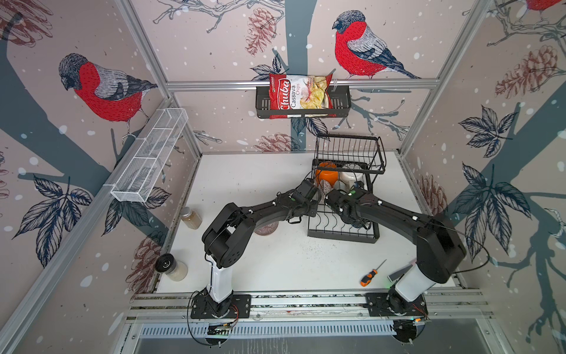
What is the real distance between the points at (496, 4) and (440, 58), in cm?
20.6
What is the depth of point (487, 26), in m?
0.733
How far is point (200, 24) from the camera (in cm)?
80.3
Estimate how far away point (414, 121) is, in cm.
110.9
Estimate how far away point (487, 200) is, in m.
0.730
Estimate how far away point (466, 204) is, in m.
0.822
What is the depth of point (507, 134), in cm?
65.3
